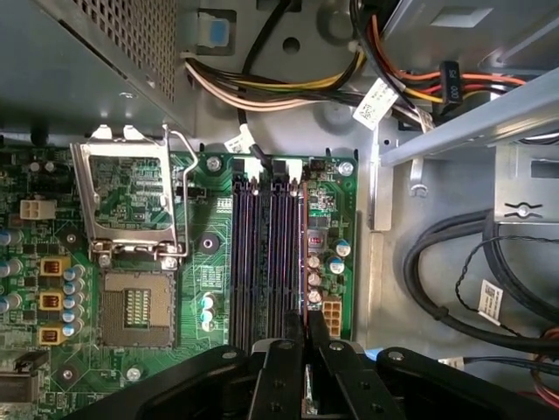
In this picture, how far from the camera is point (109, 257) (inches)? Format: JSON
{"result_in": 7.2}
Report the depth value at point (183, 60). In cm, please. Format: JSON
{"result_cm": 17.0}
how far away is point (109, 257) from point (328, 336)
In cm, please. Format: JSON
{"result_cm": 12.5}
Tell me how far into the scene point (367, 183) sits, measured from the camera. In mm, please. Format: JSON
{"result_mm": 198}
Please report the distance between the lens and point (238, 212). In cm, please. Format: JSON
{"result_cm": 18.4}
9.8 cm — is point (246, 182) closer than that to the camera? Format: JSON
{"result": false}
